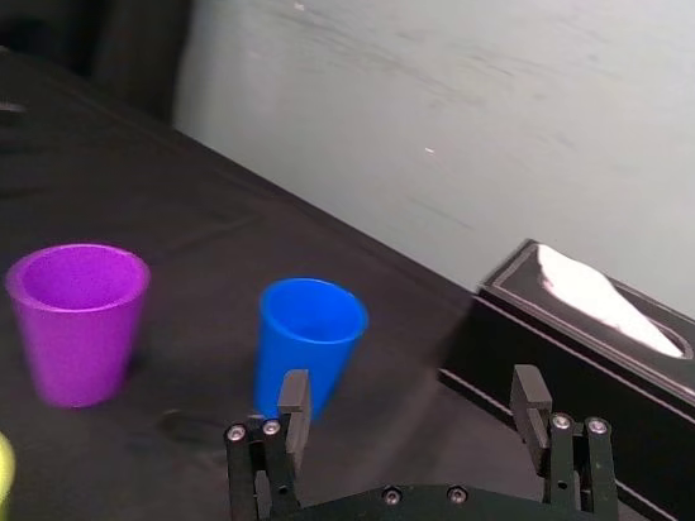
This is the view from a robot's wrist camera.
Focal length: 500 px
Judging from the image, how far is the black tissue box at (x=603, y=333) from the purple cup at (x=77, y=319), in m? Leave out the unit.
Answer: 0.327
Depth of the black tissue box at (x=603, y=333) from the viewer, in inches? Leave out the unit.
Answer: 13.7
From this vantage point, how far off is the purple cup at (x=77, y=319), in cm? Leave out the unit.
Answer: 25.2
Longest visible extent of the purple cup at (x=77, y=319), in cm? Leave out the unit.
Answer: 9.5
